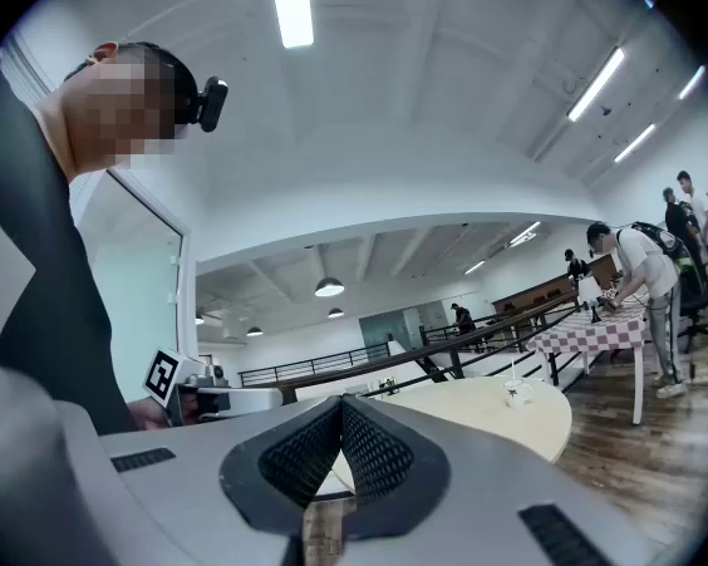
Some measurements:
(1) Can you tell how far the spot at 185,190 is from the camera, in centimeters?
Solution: 136.5 cm, roughly.
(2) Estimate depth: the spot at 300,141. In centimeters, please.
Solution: About 208.7 cm.
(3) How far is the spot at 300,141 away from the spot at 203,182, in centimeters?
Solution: 127.3 cm or so.
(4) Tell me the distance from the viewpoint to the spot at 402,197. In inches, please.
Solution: The depth is 75.9 in.
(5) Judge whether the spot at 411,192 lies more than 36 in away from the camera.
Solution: yes
